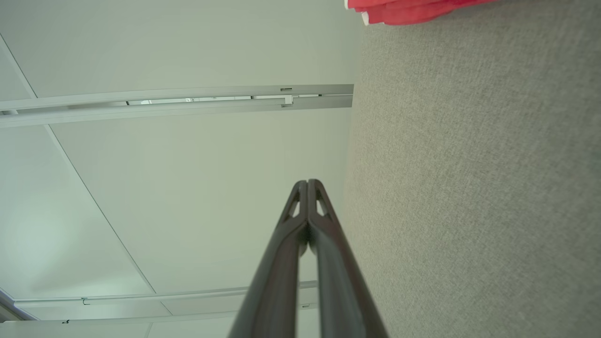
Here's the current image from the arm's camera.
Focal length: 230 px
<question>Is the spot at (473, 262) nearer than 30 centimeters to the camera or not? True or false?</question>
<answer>True</answer>
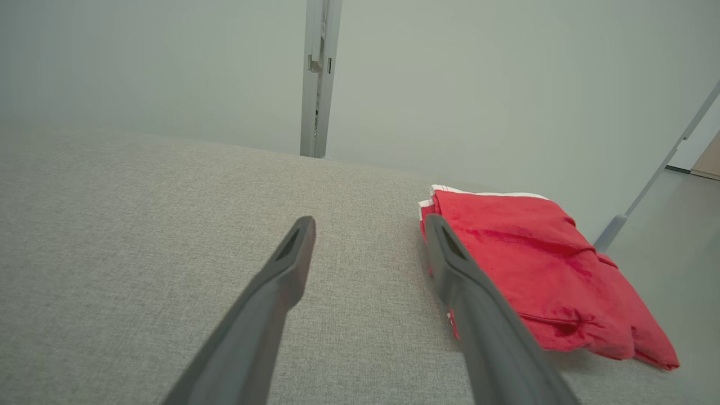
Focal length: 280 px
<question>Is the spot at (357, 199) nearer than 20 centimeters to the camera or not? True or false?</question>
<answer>False</answer>
